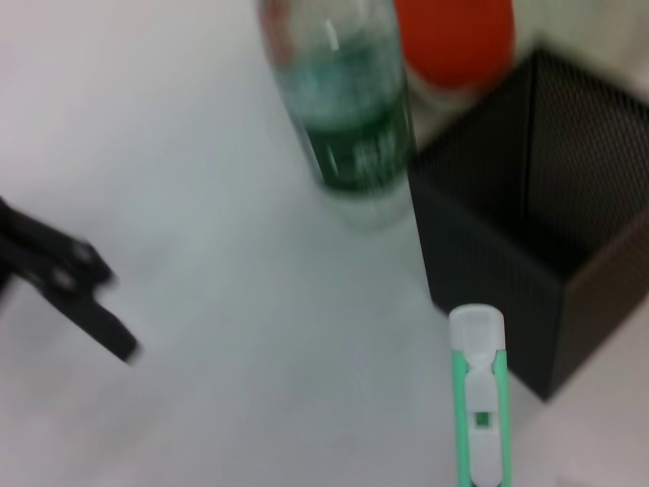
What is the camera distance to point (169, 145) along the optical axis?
1.278ft

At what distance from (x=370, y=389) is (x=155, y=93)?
0.836 ft

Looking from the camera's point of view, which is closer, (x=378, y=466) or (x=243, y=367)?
(x=378, y=466)

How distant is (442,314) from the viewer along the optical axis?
0.969 ft

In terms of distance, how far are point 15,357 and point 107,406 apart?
6.7 centimetres

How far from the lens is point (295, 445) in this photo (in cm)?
27.9

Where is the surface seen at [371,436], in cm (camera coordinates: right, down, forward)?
(1.8, 8.5, 27.4)

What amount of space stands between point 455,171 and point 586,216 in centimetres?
7.3

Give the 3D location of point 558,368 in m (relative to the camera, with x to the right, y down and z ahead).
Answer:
(0.090, 0.049, 0.245)

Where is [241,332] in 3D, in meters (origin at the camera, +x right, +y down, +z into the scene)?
(-0.046, 0.045, 0.313)

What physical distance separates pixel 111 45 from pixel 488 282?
0.350m

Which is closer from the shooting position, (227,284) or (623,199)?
(623,199)

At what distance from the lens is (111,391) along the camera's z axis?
312 mm

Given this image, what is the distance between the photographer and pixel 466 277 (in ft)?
0.811

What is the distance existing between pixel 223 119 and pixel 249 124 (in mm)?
19

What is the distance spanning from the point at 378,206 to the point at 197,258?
105 mm

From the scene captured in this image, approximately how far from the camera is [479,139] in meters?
0.246

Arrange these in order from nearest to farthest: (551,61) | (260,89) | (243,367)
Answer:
(551,61)
(243,367)
(260,89)

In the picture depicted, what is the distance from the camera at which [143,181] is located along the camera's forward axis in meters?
0.379

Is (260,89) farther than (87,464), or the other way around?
(260,89)

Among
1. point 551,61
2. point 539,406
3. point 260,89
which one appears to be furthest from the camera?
point 260,89

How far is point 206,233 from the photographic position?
349 mm

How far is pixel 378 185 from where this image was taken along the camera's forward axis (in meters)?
0.307
